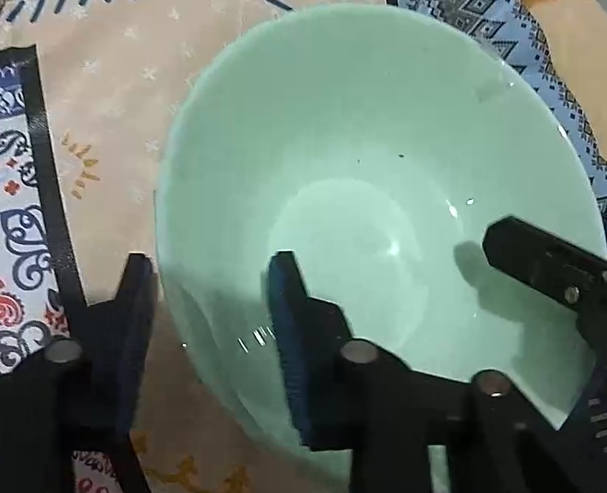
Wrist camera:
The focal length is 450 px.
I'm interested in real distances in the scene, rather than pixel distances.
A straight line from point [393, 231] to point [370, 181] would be 2 cm long.
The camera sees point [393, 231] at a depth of 16 cm.
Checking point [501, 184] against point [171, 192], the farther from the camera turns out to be point [501, 184].
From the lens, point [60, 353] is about 7 cm away.
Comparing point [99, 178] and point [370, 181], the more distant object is point [370, 181].
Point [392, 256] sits 16 cm from the camera.
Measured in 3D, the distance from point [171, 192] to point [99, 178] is 5 cm.
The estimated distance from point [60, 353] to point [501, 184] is 15 cm.
